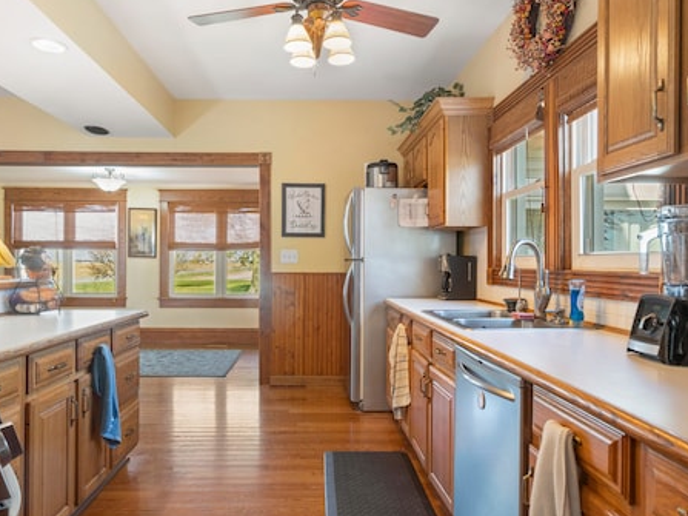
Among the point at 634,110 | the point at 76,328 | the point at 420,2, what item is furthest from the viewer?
the point at 420,2

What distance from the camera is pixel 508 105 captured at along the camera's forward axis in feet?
9.54

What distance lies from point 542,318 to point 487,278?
105cm

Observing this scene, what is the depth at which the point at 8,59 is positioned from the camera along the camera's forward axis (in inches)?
106

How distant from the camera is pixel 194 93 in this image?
427 centimetres

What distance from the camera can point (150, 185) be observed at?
269 inches

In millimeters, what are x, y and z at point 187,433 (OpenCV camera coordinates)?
(-1063, 1185, 3119)

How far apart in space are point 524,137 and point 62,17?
256cm

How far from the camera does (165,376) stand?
4686mm

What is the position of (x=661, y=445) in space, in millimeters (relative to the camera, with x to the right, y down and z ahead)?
(534, 318, 814)

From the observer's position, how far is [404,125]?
393cm

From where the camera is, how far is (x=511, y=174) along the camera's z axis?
308 centimetres

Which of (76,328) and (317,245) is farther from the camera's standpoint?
(317,245)

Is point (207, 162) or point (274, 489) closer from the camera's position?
point (274, 489)

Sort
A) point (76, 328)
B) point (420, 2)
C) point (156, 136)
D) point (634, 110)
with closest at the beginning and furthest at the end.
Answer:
1. point (634, 110)
2. point (76, 328)
3. point (420, 2)
4. point (156, 136)

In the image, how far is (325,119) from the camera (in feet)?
14.8

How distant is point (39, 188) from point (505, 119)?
6760mm

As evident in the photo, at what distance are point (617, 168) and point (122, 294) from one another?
6807 millimetres

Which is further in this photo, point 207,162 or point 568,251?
point 207,162

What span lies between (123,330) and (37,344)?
0.85 meters

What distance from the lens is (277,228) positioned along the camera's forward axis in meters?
4.44

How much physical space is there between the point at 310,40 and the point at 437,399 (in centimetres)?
183

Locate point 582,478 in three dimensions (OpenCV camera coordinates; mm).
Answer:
(543, 504, 1091)
